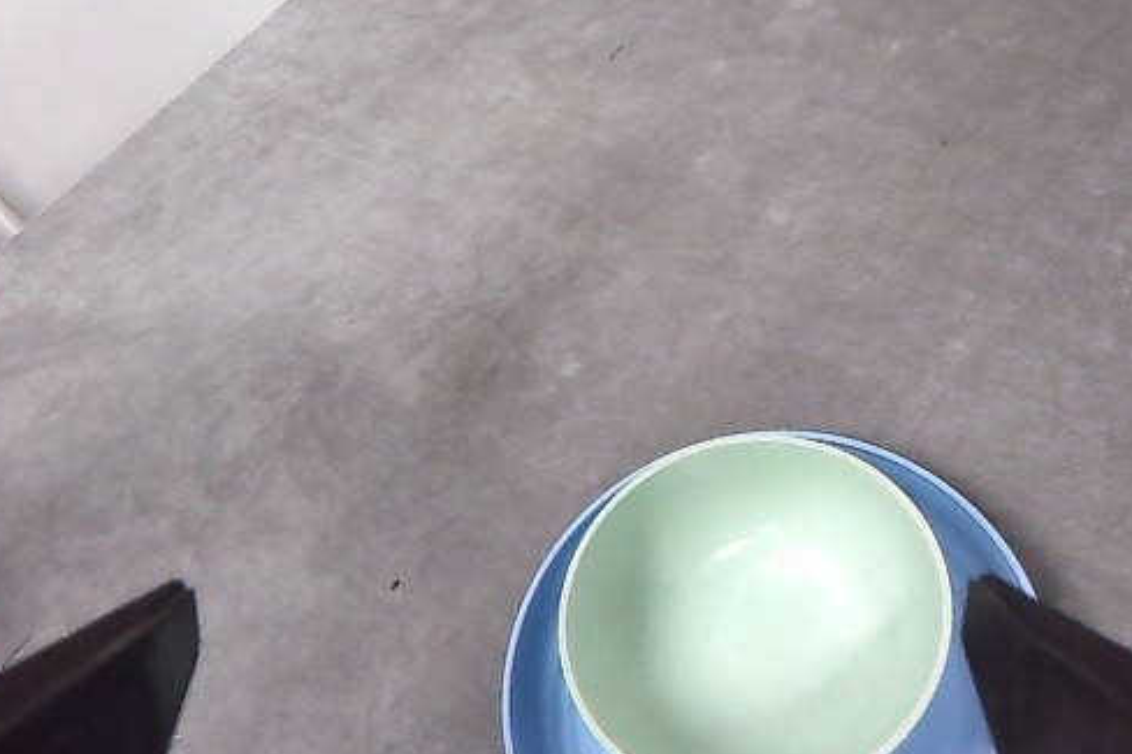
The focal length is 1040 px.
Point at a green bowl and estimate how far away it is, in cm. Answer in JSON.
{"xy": [759, 597], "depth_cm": 41.4}
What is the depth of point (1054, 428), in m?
0.422
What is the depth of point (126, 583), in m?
0.533
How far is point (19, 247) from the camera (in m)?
0.753
